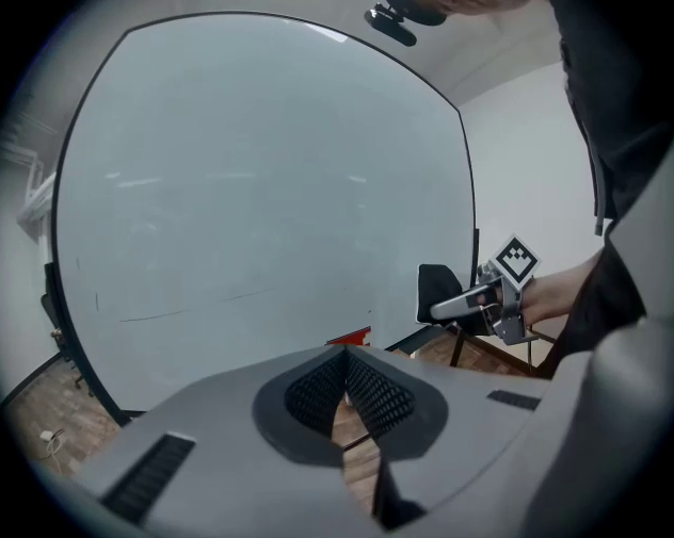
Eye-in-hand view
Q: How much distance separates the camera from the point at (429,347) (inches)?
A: 61 in.
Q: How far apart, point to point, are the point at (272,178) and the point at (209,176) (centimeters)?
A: 9 cm.
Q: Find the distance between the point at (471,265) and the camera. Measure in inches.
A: 23 in.
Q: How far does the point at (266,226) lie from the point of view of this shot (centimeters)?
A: 22 cm.
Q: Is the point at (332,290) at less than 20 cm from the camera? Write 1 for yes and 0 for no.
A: 0
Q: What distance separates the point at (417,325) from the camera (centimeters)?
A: 43 cm.
